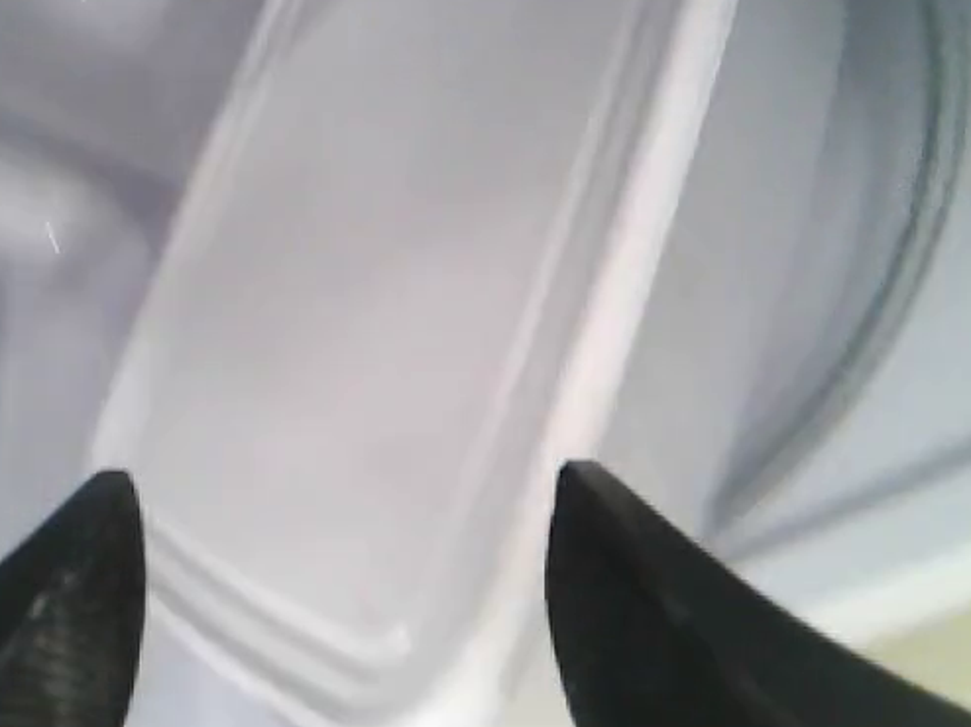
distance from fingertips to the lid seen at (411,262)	6.5 cm
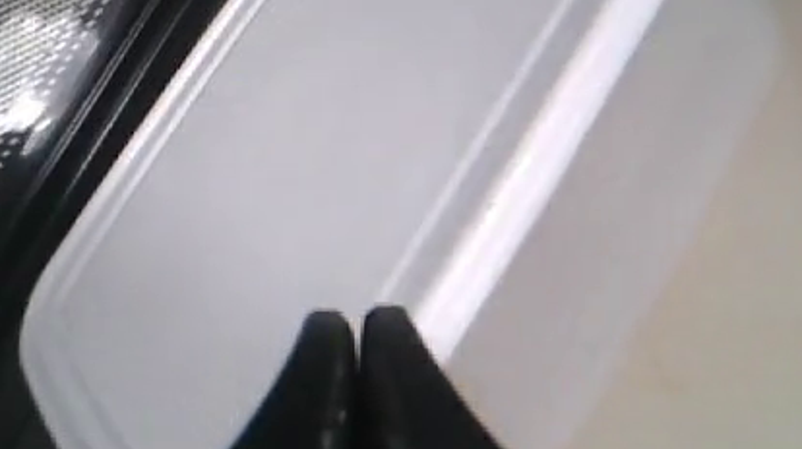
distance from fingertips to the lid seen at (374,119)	9.6 cm
